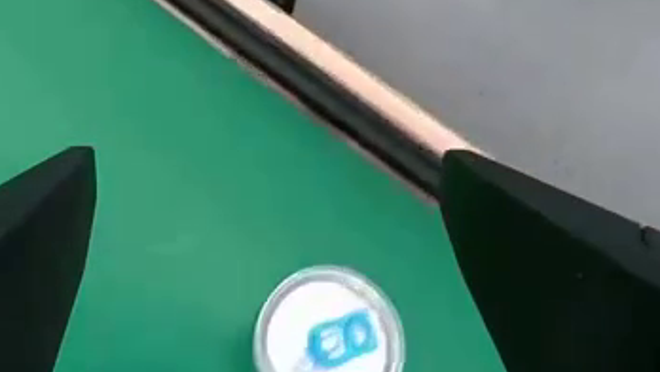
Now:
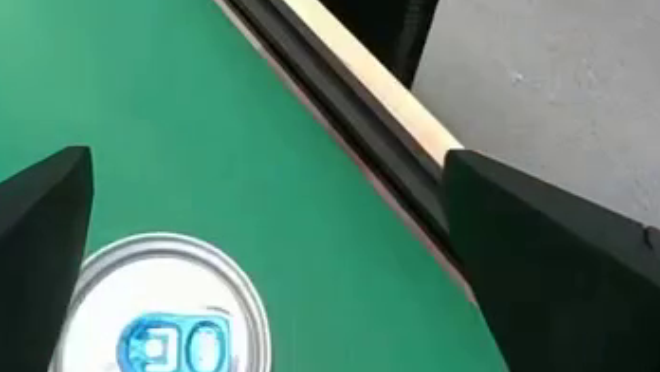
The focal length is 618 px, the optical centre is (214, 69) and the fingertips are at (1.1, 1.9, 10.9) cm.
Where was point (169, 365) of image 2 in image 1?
[341, 351]
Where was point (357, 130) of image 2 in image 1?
[331, 109]
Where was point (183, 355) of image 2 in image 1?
[347, 343]
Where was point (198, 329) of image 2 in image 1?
[349, 323]
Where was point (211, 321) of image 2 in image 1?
[356, 318]
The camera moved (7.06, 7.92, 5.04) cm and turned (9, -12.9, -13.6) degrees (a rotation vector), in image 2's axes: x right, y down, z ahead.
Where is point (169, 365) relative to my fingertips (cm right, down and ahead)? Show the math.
Match in image 1: (341, 351)
Lens distortion: small
Without the rotation = (341, 351) rotated by (-9, 12.9, 13.6) degrees = (418, 547)
Parallax in x = 418 - 169 = 249 px
Pixels from centre = 418 - 214 = 204 px
Depth = (focal length × move right - pixels from centre × move ahead) / parallax = (618 × 7.06 - 204 × 5.04) / 249 = (4363.08 - 1028.16) / 249 = 3334.92 / 249 = 13.4 cm
Right of the camera = (x - centre x) × depth / focal length = (169 - 214) × 13.4 / 618 = -1.0 cm
Down from the camera = (y - centre y) × depth / focal length = (365 - 69) × 13.4 / 618 = 6.4 cm
Offset = (right, down, depth) - fingertips = (-1.0, 6.4, 13.4) - (1.1, 1.9, 10.9) = (-2.1, 4.5, 2.5) cm
Is that point where the fingertips would close? no
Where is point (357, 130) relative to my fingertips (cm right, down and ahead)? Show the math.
Match in image 1: (331, 109)
Lens distortion: small
Without the rotation = (331, 109) rotated by (-9, 12.9, 13.6) degrees = (462, 261)
Parallax in y = 261 - 130 = 131 px
Pixels from centre = 261 - 69 = 192 px
Depth = (focal length × move down - pixels from centre × move ahead) / parallax = (618 × 7.92 - 192 × 5.04) / 131 = (4894.56 - 967.68) / 131 = 3926.88 / 131 = 30.0 cm
Right of the camera = (x - centre x) × depth / focal length = (357 - 214) × 30.0 / 618 = 6.9 cm
Down from the camera = (y - centre y) × depth / focal length = (130 - 69) × 30.0 / 618 = 3.0 cm
Offset = (right, down, depth) - fingertips = (6.9, 3.0, 30.0) - (1.1, 1.9, 10.9) = (5.8, 1.1, 19.1) cm
Is that point where the fingertips would close? no
